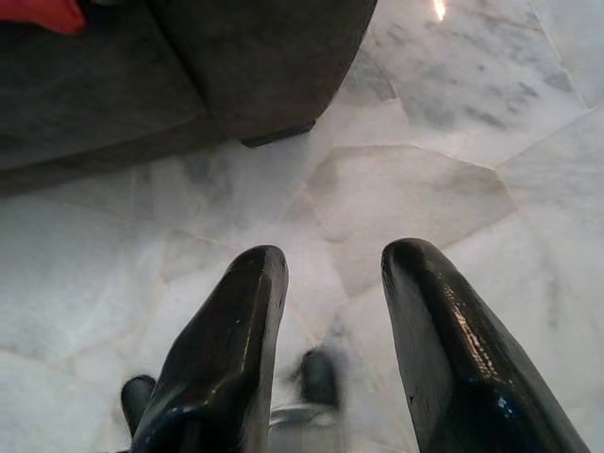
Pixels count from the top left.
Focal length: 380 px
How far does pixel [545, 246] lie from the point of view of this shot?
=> approx. 27.0 in
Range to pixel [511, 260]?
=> approx. 26.9 in
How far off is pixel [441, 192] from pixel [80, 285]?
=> approx. 26.6 in
